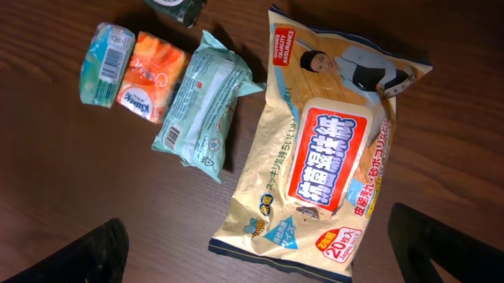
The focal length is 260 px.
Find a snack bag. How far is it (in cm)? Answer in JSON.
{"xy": [303, 201], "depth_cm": 21.5}
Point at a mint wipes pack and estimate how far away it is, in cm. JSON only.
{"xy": [217, 79], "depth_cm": 21.9}
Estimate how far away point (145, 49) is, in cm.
23.6
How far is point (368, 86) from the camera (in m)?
0.177
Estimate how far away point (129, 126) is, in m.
0.279
